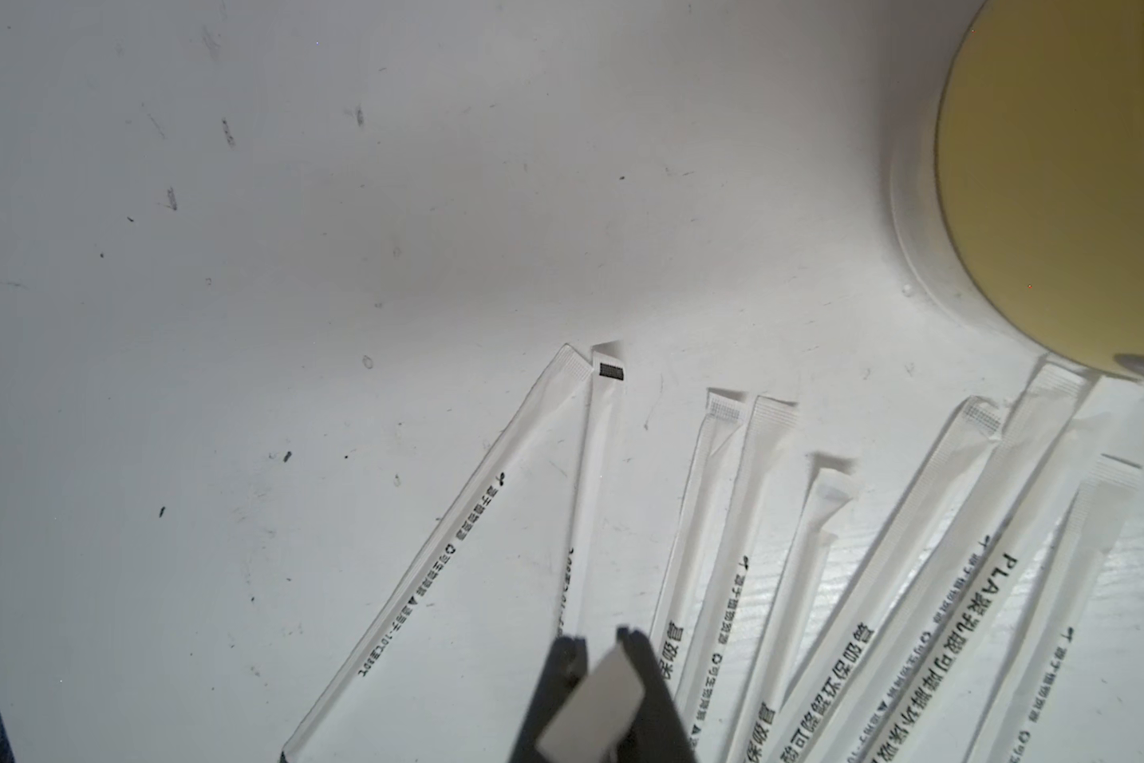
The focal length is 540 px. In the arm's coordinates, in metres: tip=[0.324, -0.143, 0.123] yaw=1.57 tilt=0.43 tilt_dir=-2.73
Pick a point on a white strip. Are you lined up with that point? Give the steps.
White strip: at (592, 702)
Going straight down, the gripper lands at: (654, 469)
Error right in the image: about 0.003 m
Error up in the image: about 0.006 m, after correcting for the viewing angle (in raw pixels, the point is below the landing spot)
Image right, in the arm's axes = (cos(yaw), sin(yaw)) = (cos(1.57), sin(1.57)) = (0.001, 1.000)
Image up, in the arm's axes = (-sin(yaw), cos(yaw)) = (-1.000, 0.001)
Move = error right * image right + error up * image up = 0.003 * (0.001, 1.000) + 0.006 * (-1.000, 0.001) = (-0.006, 0.003) m
Target = tip + move = (0.324, -0.143) + (-0.006, 0.003) = (0.318, -0.140) m
Distance to move = sqrt((-0.006)^2 + 0.003^2) = 0.007 m
Lined up (within 0.02 m)? 0.007 < 0.02, so yes
